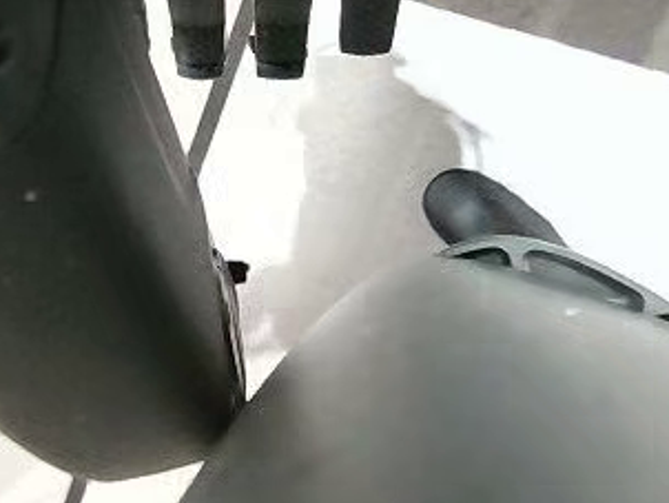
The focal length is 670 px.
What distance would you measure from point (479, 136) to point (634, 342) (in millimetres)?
568

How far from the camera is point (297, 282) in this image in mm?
712

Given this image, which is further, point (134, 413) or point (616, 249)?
point (616, 249)

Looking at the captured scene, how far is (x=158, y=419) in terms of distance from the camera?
82 mm

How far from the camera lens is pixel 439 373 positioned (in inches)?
3.28

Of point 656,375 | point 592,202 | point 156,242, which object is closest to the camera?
point 156,242

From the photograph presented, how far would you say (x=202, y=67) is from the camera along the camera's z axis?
172 millimetres

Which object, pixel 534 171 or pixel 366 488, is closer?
pixel 366 488

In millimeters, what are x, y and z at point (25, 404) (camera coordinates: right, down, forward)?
(-35, 17, 73)

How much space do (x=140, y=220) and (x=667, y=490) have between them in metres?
0.055

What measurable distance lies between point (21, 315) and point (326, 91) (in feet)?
2.074

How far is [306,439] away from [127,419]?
22mm

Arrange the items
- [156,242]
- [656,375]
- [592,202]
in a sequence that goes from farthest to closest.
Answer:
[592,202] > [656,375] > [156,242]

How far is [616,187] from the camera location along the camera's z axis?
0.627m

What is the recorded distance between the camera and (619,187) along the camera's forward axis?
626 millimetres

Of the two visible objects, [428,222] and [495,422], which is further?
[428,222]

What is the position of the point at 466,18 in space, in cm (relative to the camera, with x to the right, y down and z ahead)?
(12.0, -21.6, 63.1)

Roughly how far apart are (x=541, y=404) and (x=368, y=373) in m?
0.019

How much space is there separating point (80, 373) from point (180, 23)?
0.113m

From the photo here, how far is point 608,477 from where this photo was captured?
0.233 feet

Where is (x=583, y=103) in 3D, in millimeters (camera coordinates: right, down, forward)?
(214, -132, 621)

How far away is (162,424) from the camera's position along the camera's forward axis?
8.3cm

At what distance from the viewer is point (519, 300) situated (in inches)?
4.03
